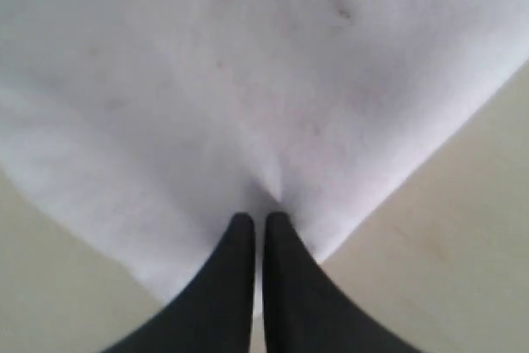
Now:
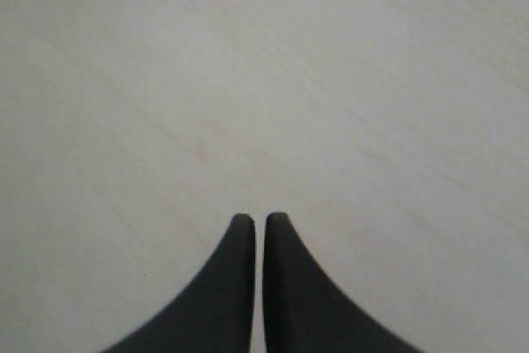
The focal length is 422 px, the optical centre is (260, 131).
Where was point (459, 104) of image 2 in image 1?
out of view
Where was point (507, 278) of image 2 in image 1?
out of view
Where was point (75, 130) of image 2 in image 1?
[180, 167]
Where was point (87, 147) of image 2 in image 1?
[205, 198]
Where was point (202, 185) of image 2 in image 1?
[437, 304]
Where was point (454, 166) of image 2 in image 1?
out of view
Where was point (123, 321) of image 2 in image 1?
out of view
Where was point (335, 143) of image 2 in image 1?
out of view
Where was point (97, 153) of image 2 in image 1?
[223, 211]
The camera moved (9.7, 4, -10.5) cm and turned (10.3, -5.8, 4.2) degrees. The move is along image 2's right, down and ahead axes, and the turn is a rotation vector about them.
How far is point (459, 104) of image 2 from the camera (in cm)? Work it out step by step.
Match in image 1: out of view, so can't triangulate
Depth ≈ 16.9 cm
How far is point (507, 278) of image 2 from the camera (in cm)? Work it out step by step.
Match in image 1: out of view, so can't triangulate
Depth ≈ 16.1 cm
